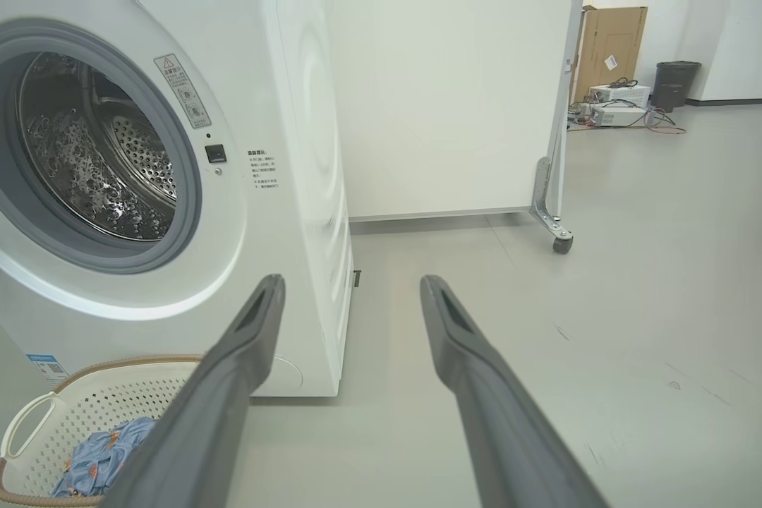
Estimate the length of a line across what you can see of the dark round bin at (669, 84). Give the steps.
True size ≈ 22.6 cm
Opposite edges: (655, 82), (690, 89)
Size in the image = √((690 - 655)² + (89 - 82)²) = 36 px
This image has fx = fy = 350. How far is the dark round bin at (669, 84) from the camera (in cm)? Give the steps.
Distance = focal length × true size / size in the image = 350 × 22.6 / 36 = 219.7 cm
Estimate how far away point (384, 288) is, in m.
0.929
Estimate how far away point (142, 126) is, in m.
0.728
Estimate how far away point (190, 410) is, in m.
0.067
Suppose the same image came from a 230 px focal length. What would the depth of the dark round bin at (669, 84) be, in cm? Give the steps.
Distance = focal length × true size / size in the image = 230 × 22.6 / 36 = 144.4 cm
